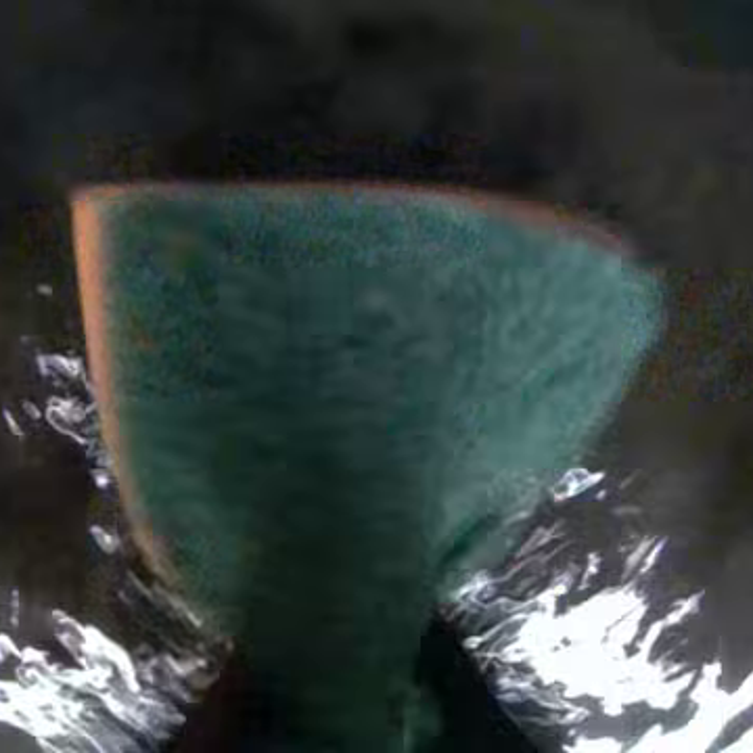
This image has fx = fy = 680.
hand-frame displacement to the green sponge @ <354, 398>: Right 0.001 meters, up 0.032 meters, forward 0.006 meters
